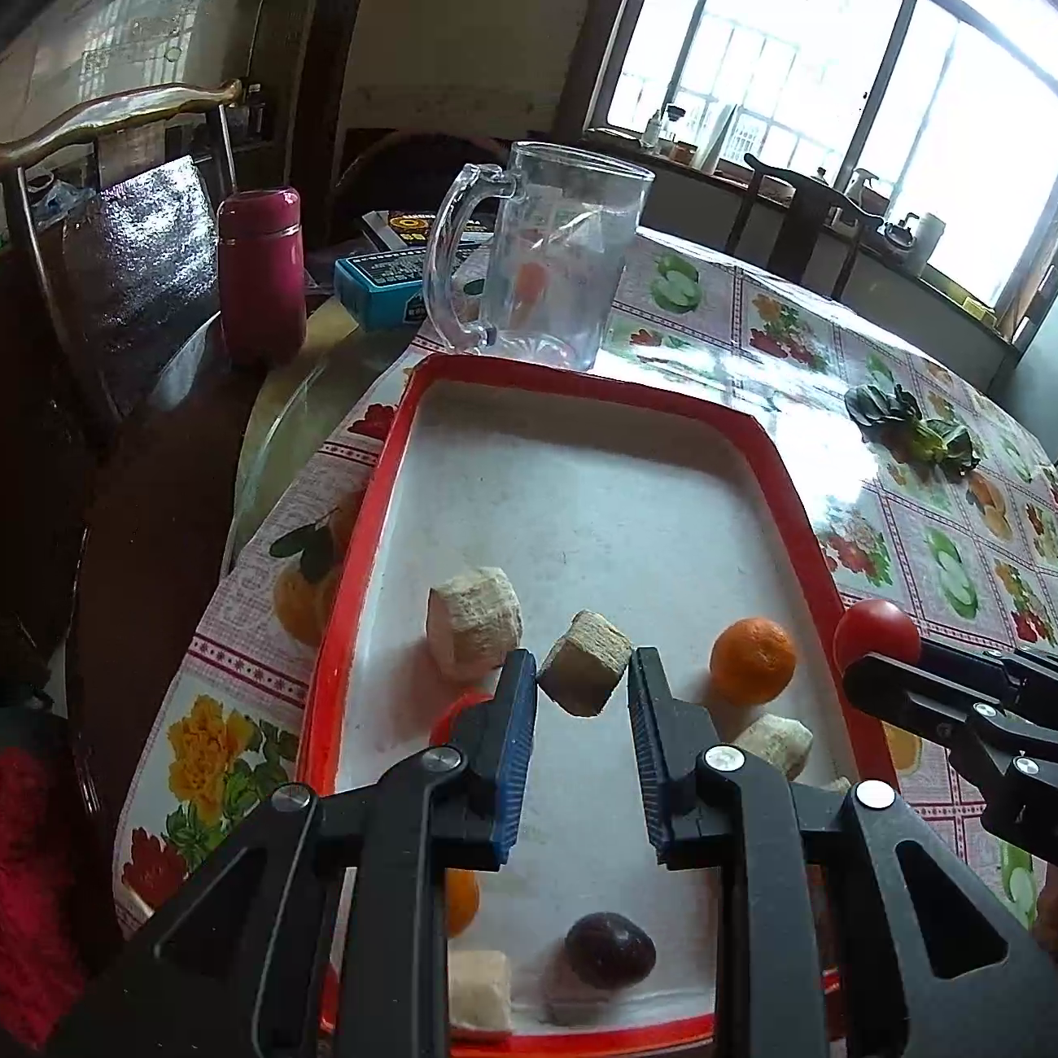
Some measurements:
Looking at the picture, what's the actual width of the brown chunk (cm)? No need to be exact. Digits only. 2
